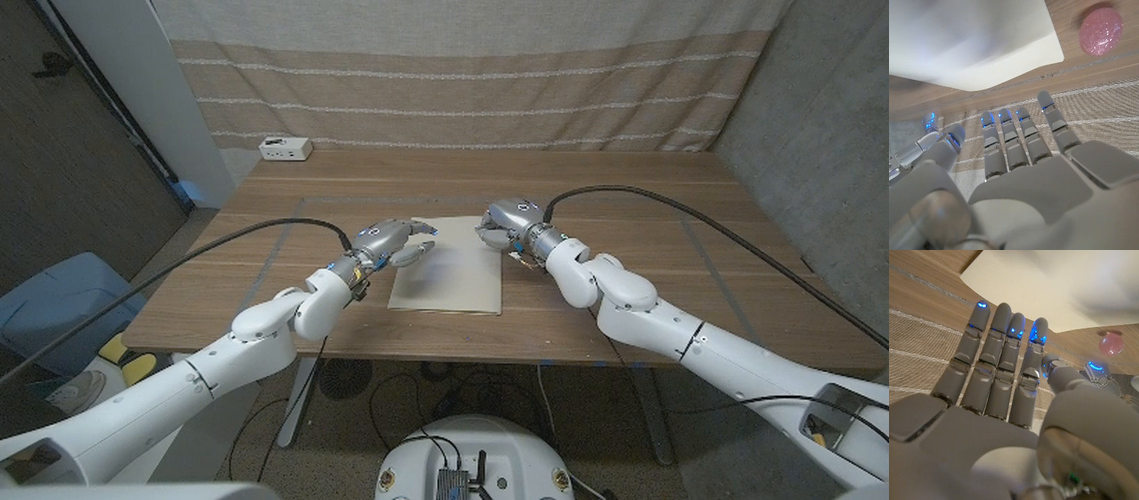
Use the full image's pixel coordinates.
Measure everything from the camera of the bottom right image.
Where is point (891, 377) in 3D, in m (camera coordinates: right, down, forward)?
(-0.385, 0.007, 0.470)

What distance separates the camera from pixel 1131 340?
0.345 m

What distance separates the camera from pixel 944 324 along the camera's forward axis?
0.520 meters

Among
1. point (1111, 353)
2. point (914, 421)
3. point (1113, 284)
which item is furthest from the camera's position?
point (1111, 353)

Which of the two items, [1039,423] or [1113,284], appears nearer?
[1113,284]

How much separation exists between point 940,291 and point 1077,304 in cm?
24.4

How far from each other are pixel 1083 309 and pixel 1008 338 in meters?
0.184

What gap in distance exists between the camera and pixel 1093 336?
0.365m

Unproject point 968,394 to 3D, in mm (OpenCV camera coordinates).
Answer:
(-30, 12, 101)

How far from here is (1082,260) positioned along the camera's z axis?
0.159 metres

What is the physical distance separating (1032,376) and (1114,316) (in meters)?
0.221

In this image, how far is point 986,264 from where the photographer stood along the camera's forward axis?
190 millimetres

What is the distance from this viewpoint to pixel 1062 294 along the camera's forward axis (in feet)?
0.732

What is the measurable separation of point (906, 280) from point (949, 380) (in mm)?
284

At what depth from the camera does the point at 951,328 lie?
0.549 m

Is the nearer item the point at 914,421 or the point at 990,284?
the point at 914,421

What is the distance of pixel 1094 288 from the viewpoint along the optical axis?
198mm

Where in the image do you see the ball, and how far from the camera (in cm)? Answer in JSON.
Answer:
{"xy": [1110, 343], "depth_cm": 31.3}
